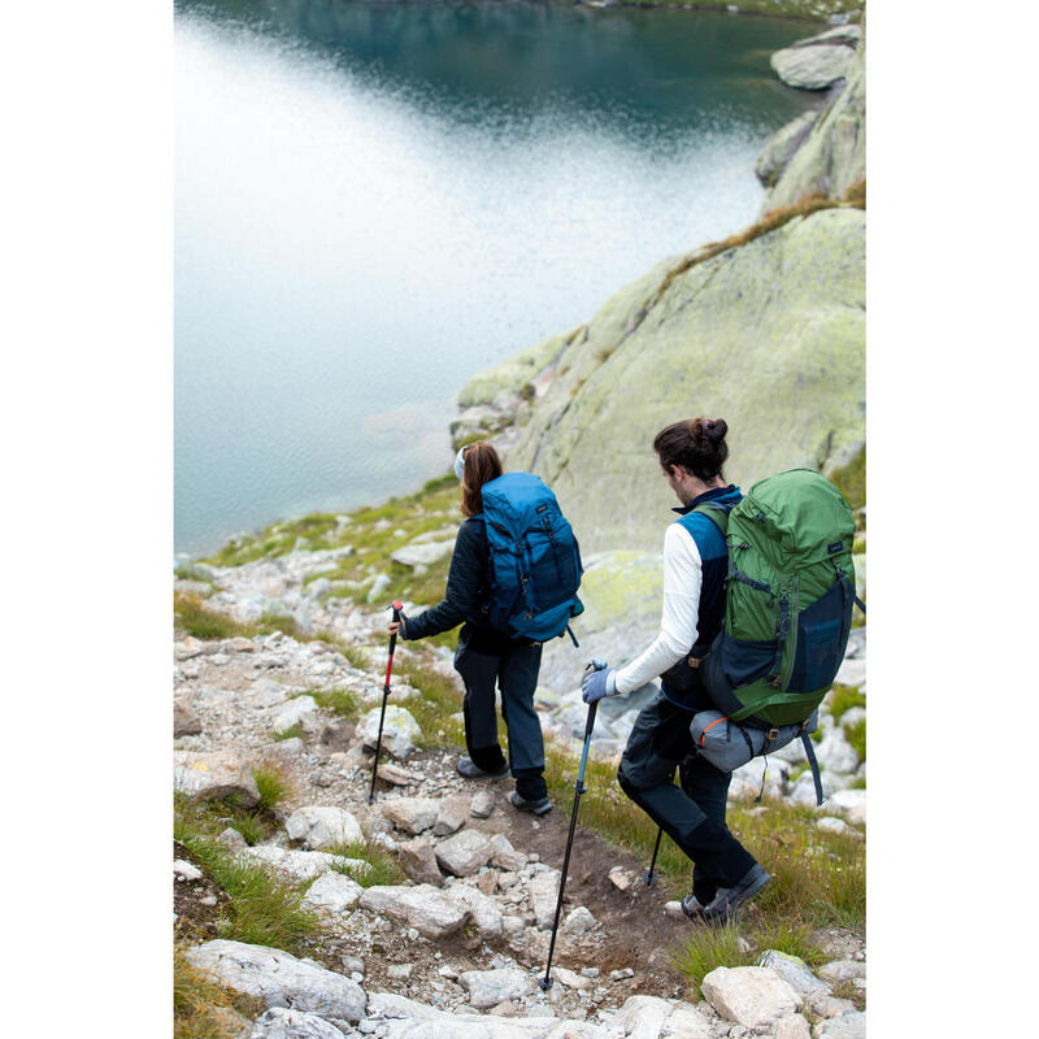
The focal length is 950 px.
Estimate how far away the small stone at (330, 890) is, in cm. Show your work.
Opposite edges: (304, 893), (362, 893)
Real span: about 30.4 cm
Apparent span = 362 - 304 = 58 px
Distance from the camera = focal length * real span / apparent span = 950 * 30.4 / 58 = 497.9 cm
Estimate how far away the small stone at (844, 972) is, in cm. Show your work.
Opposite edges: (818, 973), (865, 969)
Real span: about 23.0 cm
Apparent span = sqrt((865 - 818)^2 + (973 - 969)^2) = 47 px
Distance from the camera = focal length * real span / apparent span = 950 * 23.0 / 47 = 464.9 cm
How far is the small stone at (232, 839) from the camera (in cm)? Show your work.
Opposite edges: (221, 832), (245, 848)
Real span: about 17.1 cm
Apparent span = sqrt((245 - 221)^2 + (848 - 832)^2) = 29 px
Distance from the camera = focal length * real span / apparent span = 950 * 17.1 / 29 = 560.2 cm
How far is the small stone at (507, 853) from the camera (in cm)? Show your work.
Opposite edges: (490, 858), (528, 858)
Real span: about 24.8 cm
Apparent span = 528 - 490 = 38 px
Distance from the camera = focal length * real span / apparent span = 950 * 24.8 / 38 = 620.0 cm
